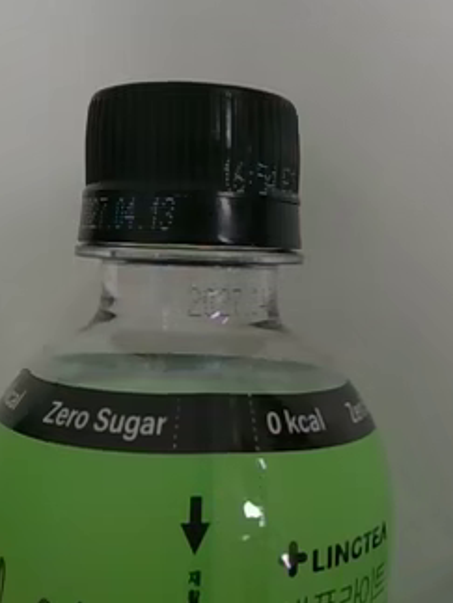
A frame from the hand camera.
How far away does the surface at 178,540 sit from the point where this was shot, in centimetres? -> It's about 8.1 centimetres away.
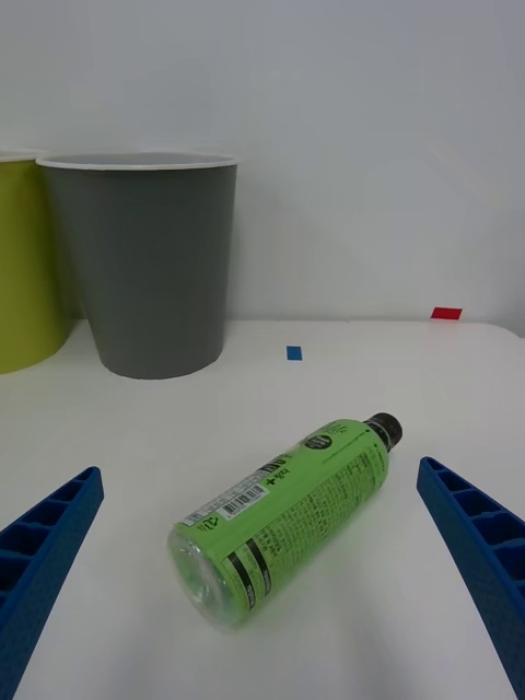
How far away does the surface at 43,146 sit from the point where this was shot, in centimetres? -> It's about 53.6 centimetres away.
